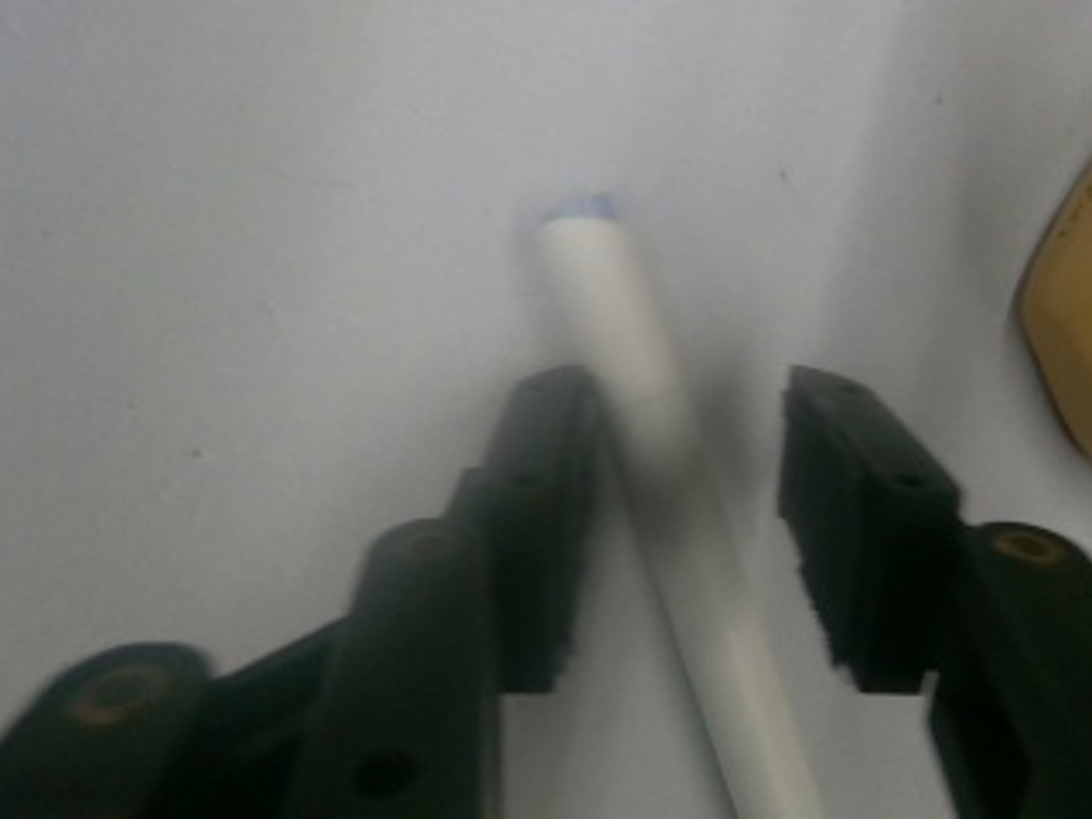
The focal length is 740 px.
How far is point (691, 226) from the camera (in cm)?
11.0
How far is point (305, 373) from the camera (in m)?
0.102
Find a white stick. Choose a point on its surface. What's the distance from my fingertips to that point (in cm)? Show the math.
Where the fingertips would meet: at (685, 452), depth ≈ 11.2 cm
White stick: at (598, 278), depth ≈ 10.0 cm
Forward = object depth - fingertip depth = 10.0 - 11.2 = -1.2 cm
Right of the fingertips ≈ -1.3 cm
Down from the fingertips ≈ -2.4 cm
Straight-line distance = √(forward² + right² + down²) = √((-1.2)² + (-1.3)² + (-2.4)²) = 3.0 cm
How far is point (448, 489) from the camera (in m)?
0.106
